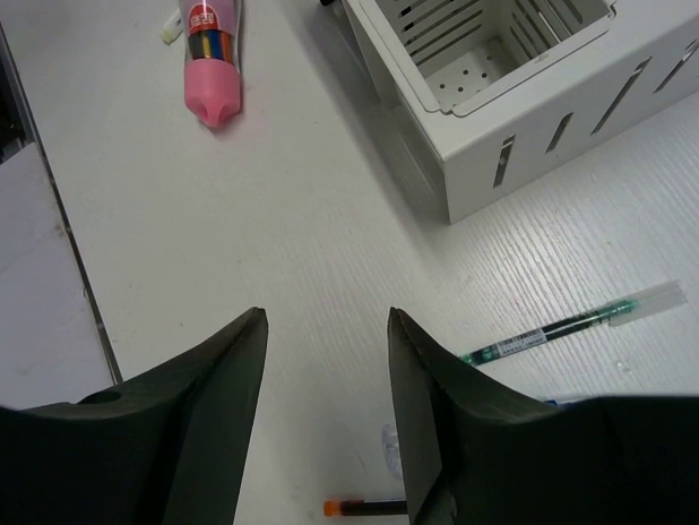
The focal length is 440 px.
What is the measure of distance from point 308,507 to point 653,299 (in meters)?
0.263

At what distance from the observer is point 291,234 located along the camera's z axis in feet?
1.106

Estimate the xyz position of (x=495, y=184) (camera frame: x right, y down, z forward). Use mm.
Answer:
(86, -45, 261)

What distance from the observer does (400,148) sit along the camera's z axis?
32.5cm

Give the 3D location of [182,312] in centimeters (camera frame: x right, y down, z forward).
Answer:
(-13.3, 4.0, 35.1)

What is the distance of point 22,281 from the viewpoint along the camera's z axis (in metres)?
0.394

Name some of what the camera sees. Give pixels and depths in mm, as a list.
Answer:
- white organizer (549, 139): 226 mm
- green pen (560, 328): 278 mm

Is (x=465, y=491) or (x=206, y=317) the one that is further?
(x=206, y=317)

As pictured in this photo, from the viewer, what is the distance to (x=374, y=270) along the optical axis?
1.039ft

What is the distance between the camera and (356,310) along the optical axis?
31.6 centimetres

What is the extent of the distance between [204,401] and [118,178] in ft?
1.195

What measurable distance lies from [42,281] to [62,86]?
7.36 inches

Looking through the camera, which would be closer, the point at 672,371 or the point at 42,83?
the point at 672,371

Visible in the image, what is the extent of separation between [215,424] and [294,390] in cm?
23.5

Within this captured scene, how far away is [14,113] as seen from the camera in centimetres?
42.7

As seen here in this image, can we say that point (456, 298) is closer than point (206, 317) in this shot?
Yes

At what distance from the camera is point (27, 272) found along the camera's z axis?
39.4 centimetres

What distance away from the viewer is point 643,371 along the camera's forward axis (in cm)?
26.6
